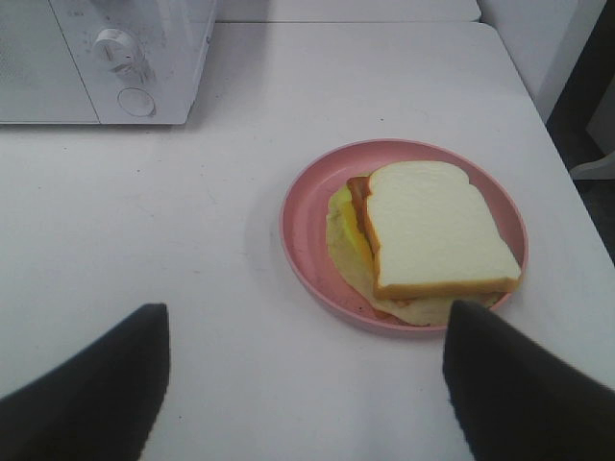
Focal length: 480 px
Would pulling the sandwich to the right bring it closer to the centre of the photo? No.
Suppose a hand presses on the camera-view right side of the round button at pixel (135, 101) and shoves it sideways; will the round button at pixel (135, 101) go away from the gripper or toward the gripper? Away from the gripper.
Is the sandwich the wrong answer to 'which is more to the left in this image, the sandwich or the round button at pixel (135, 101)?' Yes.
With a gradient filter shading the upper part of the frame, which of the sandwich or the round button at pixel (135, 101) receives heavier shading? The round button.
